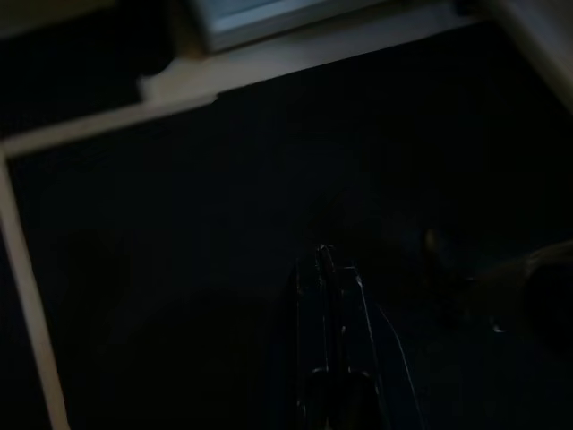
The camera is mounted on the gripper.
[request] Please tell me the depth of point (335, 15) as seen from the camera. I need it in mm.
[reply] 572 mm
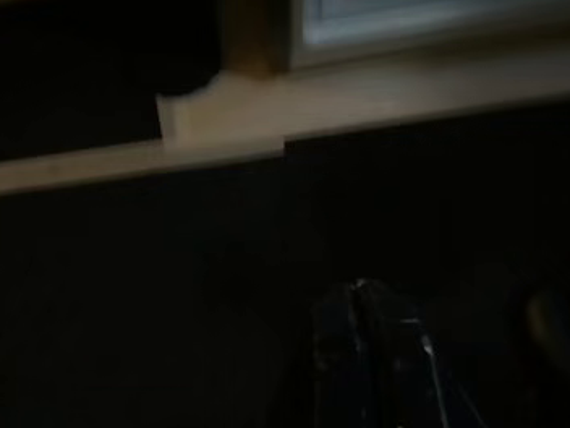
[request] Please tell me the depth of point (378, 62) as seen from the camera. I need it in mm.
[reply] 656 mm
